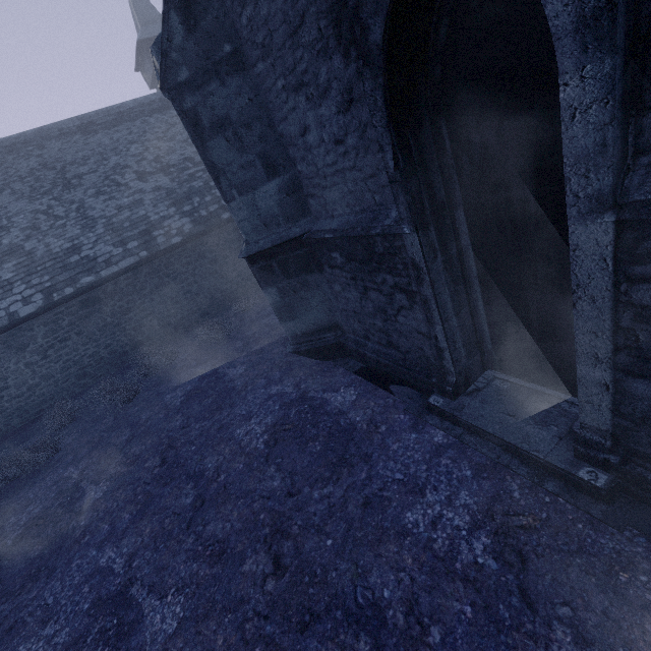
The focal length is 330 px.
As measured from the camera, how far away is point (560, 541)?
8.68 ft

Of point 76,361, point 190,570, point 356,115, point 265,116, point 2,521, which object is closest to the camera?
point 356,115

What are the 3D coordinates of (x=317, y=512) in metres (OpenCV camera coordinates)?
(-0.09, 2.14, 3.72)

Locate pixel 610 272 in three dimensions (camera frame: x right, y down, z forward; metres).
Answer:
(1.79, -0.34, 2.04)

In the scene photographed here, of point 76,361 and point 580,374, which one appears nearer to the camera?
point 580,374

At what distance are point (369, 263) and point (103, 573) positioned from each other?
5234 millimetres

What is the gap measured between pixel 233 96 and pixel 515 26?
362cm

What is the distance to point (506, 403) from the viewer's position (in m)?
3.72

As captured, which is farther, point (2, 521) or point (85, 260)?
point (85, 260)

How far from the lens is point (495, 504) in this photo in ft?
10.1

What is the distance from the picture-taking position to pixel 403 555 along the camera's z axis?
300 cm

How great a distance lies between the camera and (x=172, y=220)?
11953 mm

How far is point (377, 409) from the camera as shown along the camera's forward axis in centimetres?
475

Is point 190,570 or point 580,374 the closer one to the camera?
point 580,374

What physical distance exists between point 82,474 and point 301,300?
5549 millimetres

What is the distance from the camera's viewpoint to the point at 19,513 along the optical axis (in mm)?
6141

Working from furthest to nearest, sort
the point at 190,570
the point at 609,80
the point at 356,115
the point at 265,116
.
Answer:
the point at 265,116 > the point at 190,570 > the point at 356,115 > the point at 609,80

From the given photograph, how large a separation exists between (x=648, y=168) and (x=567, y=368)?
2.10 meters

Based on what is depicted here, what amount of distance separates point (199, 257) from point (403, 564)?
11.6 metres

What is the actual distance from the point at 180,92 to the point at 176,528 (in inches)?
237

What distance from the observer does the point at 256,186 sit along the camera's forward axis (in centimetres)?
509

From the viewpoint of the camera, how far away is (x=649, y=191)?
1804 millimetres

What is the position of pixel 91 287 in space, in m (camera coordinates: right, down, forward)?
(-7.54, -1.23, 10.47)
